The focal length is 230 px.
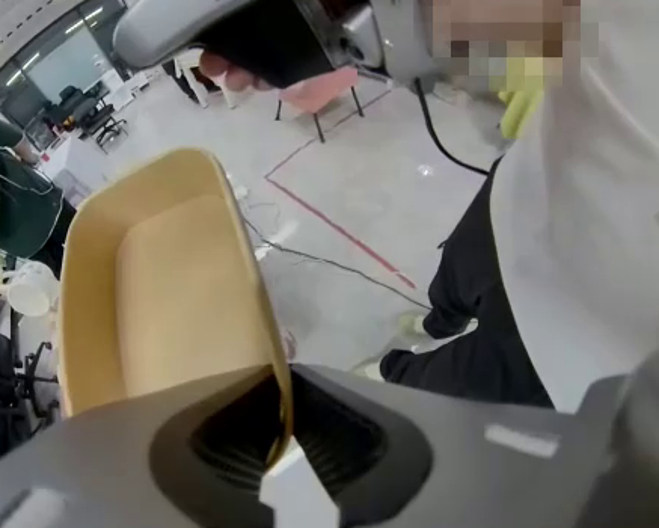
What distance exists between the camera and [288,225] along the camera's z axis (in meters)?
1.311

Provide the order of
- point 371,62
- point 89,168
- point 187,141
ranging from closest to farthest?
point 371,62
point 89,168
point 187,141

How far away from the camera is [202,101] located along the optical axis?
2.062m

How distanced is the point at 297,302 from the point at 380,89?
7.283 feet

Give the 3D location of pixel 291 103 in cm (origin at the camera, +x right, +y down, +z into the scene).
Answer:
(-23.9, -123.3, 150.2)

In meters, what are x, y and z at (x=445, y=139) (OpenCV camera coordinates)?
(0.938, -0.944, 1.611)

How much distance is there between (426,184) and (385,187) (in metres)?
0.272

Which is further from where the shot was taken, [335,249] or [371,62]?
[335,249]

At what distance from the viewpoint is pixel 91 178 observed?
0.927 metres

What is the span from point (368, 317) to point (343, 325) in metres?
0.127

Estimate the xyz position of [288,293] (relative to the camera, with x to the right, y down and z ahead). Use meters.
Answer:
(-0.204, 0.151, 1.138)

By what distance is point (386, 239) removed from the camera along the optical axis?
1.258m

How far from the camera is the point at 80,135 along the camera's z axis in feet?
7.405

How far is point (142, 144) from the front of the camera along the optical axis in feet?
6.432

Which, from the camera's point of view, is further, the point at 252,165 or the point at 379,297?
the point at 252,165

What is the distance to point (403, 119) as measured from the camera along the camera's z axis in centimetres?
172.3

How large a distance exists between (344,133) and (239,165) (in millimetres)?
869

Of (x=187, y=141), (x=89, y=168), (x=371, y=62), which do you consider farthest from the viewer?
(x=187, y=141)

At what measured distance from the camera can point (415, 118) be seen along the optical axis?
5.691 ft

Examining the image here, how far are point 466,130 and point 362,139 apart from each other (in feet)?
3.013

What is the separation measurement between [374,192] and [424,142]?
2.216 ft

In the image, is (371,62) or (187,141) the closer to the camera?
(371,62)

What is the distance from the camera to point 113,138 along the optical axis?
220.7 centimetres
